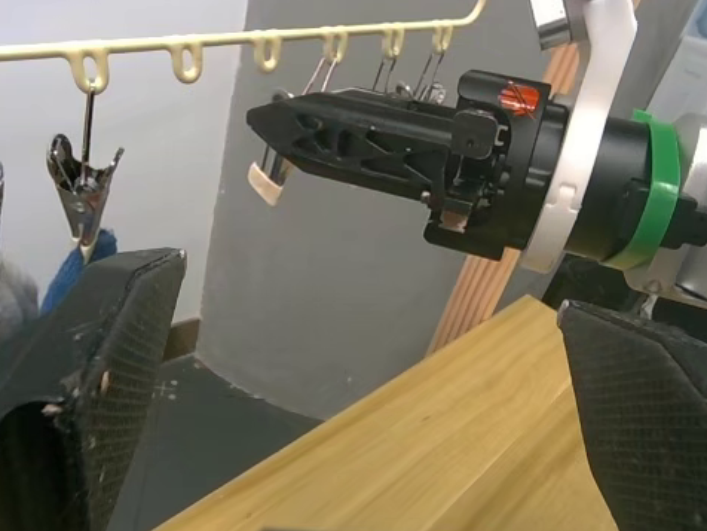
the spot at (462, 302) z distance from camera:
667 millimetres
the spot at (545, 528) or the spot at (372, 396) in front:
the spot at (545, 528)
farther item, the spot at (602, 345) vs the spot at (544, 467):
the spot at (544, 467)
